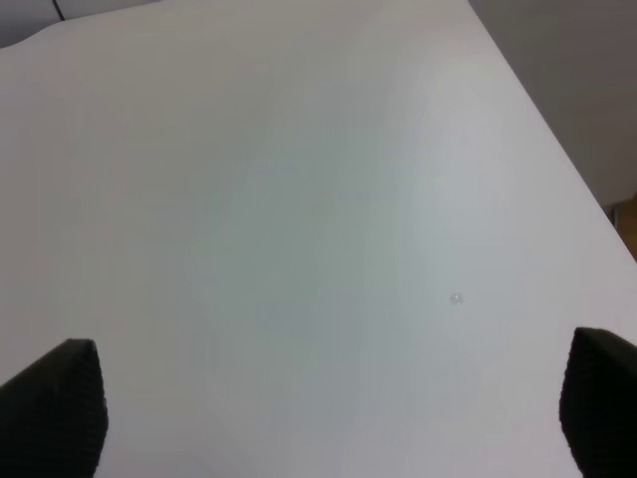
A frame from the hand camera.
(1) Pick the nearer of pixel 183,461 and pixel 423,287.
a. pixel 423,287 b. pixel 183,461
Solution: b.
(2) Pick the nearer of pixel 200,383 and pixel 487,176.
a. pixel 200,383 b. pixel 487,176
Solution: a.
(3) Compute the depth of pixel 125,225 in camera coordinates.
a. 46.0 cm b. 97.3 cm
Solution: a.
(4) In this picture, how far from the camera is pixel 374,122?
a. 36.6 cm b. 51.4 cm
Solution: b.
